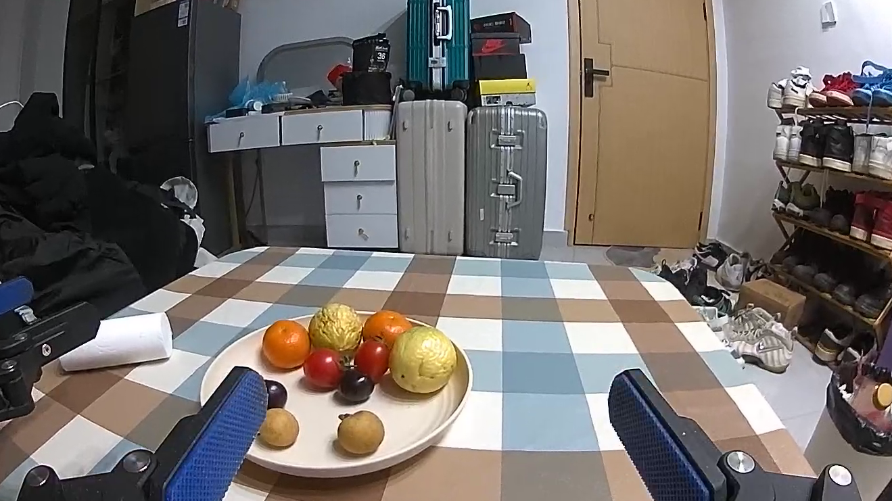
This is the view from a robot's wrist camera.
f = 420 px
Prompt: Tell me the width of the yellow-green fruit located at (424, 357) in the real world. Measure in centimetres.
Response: Just about 4.7 centimetres.

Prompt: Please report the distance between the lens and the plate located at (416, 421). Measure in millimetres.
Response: Its depth is about 279 millimetres.

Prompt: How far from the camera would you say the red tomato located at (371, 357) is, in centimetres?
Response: Maybe 31.8 centimetres.

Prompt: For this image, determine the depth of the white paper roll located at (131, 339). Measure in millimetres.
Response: Around 306 millimetres.

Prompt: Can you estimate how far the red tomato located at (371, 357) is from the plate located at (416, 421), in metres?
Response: Best guess: 0.066 metres.

